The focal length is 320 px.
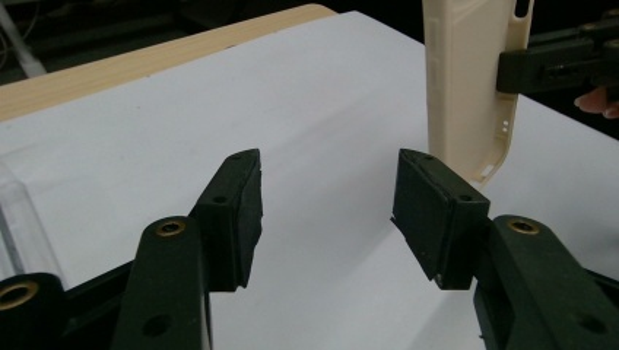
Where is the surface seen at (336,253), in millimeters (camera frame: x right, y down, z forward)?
(22, 64, 259)

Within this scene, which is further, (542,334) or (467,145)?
(467,145)

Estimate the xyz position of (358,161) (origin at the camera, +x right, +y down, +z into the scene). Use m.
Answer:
(0.051, -0.015, 0.330)

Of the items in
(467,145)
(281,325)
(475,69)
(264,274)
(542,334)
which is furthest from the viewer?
(264,274)

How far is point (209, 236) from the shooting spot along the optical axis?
3.04 inches

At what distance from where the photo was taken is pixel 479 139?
186mm

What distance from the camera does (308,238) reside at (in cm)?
26.5

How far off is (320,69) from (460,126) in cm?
30.8

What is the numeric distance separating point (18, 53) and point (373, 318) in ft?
5.594

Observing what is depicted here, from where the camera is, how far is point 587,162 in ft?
1.230

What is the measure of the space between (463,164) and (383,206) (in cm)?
12.6

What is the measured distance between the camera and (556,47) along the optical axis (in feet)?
0.528

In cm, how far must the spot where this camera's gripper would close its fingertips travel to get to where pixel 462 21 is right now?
8.7

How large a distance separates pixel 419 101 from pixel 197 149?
28.3cm

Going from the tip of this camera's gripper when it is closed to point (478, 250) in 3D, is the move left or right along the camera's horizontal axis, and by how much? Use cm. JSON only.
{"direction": "right", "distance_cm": 3.3}

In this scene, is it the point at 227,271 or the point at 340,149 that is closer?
the point at 227,271

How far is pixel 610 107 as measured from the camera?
0.192m

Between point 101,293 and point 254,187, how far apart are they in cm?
4.5

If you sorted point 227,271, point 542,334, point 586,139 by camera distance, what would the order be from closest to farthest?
1. point 542,334
2. point 227,271
3. point 586,139

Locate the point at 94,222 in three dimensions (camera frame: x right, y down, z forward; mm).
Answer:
(-171, 37, 250)

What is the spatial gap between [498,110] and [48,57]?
1802 millimetres

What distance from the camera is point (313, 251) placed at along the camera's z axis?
25.7cm

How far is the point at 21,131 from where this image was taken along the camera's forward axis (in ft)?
0.984

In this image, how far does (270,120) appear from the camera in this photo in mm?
354

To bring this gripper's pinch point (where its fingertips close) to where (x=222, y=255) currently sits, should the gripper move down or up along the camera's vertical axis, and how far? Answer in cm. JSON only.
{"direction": "down", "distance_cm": 1.8}

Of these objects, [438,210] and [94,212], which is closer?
[438,210]

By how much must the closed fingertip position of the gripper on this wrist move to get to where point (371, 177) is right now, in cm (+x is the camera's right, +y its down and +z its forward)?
(5.3, 0.0, 20.7)
